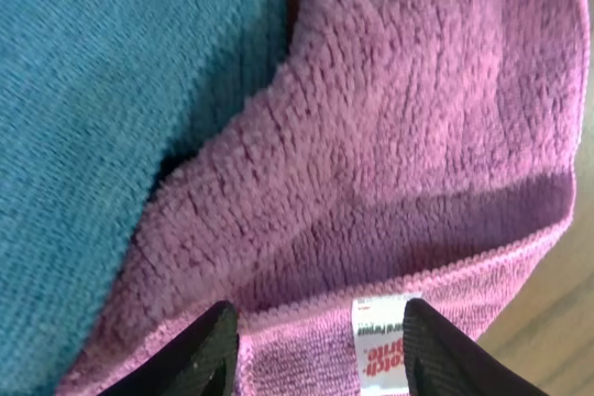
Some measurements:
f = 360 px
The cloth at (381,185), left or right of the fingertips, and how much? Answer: 2 centimeters right
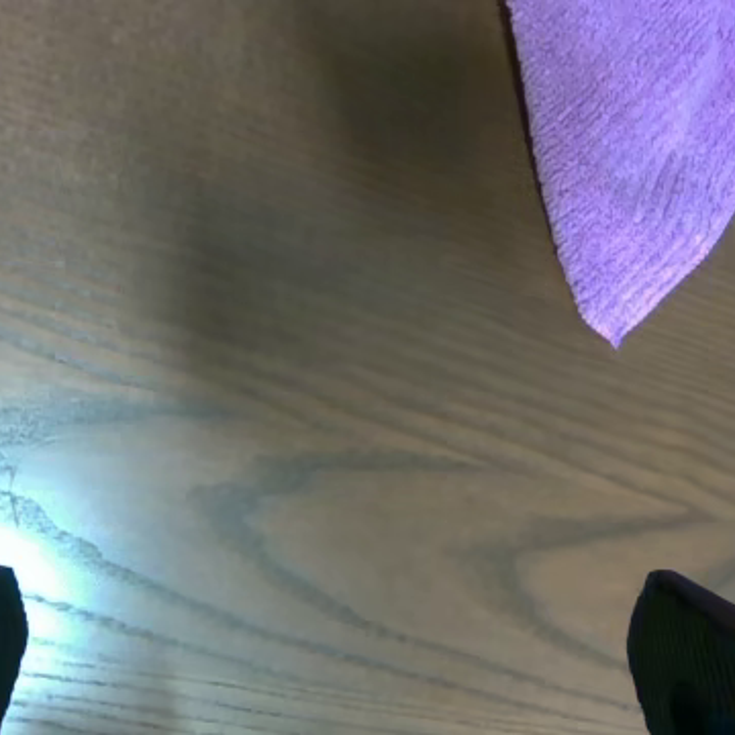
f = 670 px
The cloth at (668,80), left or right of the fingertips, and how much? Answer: 15 centimeters right
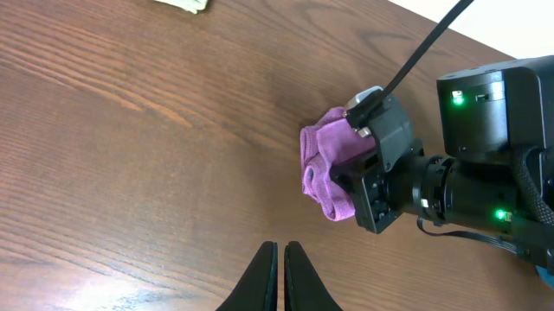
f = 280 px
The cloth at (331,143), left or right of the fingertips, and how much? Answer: 7 centimeters right
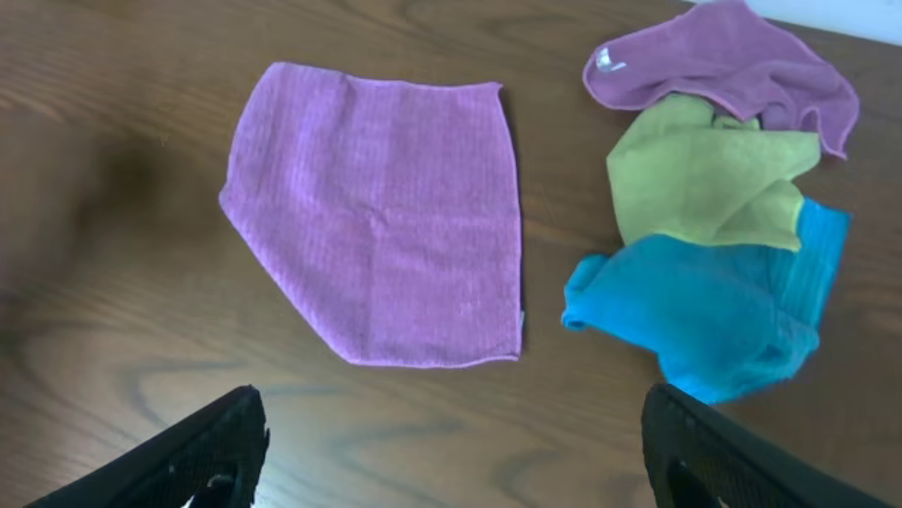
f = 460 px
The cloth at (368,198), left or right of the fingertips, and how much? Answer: 8 centimeters left
